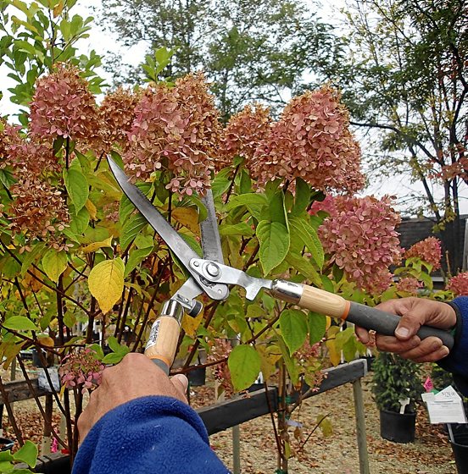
The width across the white plant tag near (x=446, y=407) works out to 12 centimetres.
The width across the hedge shears works out to 26 centimetres.
The width across the dark rubber grip near (x=391, y=323) works out to 3 centimetres.
The distance between the lens and the dark rubber grip near (x=391, y=323) is 118 centimetres.
